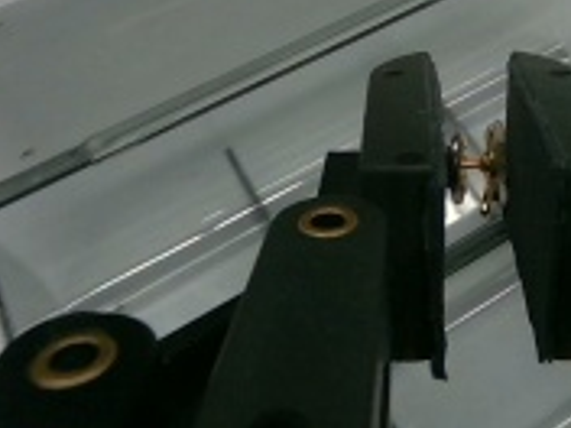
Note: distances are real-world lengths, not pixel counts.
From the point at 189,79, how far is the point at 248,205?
5.9cm

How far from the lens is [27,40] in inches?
10.82

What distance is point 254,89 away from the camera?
0.193 meters

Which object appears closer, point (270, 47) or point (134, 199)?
point (134, 199)

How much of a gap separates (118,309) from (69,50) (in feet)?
0.348

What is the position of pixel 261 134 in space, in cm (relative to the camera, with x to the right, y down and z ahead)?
(-0.6, -2.3, 20.8)

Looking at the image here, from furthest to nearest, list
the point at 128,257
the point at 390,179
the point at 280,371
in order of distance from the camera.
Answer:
the point at 128,257, the point at 390,179, the point at 280,371

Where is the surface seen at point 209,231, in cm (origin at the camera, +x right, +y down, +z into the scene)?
(-2.1, 0.5, 21.9)

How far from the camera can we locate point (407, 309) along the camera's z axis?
8.6cm

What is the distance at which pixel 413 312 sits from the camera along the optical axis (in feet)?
0.282

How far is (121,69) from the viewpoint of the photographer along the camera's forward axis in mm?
260

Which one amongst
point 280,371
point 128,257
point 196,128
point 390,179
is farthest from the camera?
point 128,257

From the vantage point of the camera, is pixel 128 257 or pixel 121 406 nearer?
pixel 121 406

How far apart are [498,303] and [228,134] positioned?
0.089 metres

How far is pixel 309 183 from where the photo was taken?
0.735ft

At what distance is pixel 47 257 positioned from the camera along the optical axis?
21.2 centimetres

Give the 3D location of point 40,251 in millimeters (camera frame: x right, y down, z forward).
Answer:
(-64, 9, 208)

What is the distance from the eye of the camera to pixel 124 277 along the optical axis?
0.723 ft

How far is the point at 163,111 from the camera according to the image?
0.630 feet

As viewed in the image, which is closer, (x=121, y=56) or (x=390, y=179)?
(x=390, y=179)

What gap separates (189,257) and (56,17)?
0.120 metres

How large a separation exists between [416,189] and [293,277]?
20mm
